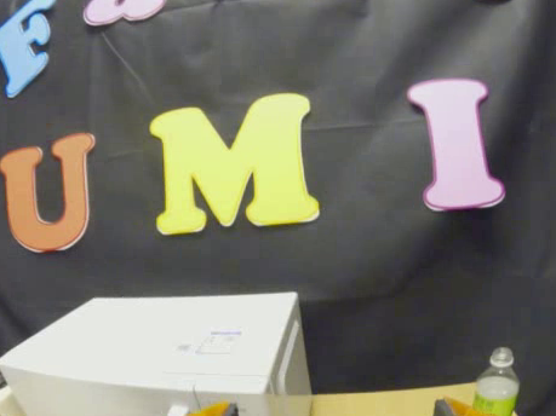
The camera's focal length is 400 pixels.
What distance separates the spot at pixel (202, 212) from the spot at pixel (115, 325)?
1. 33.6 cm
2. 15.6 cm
1
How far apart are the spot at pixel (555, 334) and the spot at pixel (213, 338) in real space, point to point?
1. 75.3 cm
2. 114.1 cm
1
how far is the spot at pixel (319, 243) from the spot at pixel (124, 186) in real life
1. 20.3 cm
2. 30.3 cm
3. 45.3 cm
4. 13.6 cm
3
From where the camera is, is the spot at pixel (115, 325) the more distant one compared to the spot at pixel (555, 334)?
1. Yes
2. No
2
